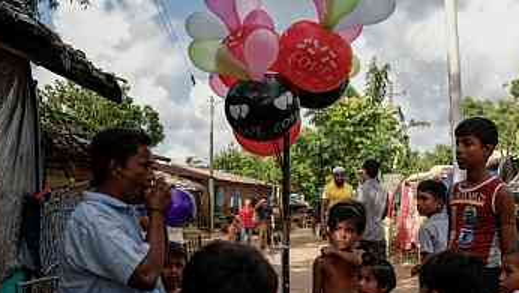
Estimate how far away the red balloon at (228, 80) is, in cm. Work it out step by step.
Edges: (218, 75), (239, 80)
Actual span ≈ 14.6 cm
Span in pixels = √((239 − 218)² + (80 − 75)²) = 22 px
Focal length ≈ 620 px
Depth = focal length × actual span ÷ span in pixels = 620 × 14.6 ÷ 22 = 411.5 cm
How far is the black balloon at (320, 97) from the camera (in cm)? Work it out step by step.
Edges: (298, 96), (347, 86)
Actual span ≈ 35.4 cm
Span in pixels = √((347 − 298)² + (96 − 86)²) = 50 px
Depth = focal length × actual span ÷ span in pixels = 620 × 35.4 ÷ 50 = 439.0 cm
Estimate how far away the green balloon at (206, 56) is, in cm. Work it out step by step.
Edges: (188, 46), (220, 46)
Actual span ≈ 20.9 cm
Span in pixels = 220 − 188 = 32 px
Depth = focal length × actual span ÷ span in pixels = 620 × 20.9 ÷ 32 = 404.9 cm
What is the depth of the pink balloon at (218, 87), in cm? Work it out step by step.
Edges: (209, 75), (225, 96)
Actual span ≈ 18.7 cm
Span in pixels = √((225 − 209)² + (96 − 75)²) = 26 px
Depth = focal length × actual span ÷ span in pixels = 620 × 18.7 ÷ 26 = 445.9 cm
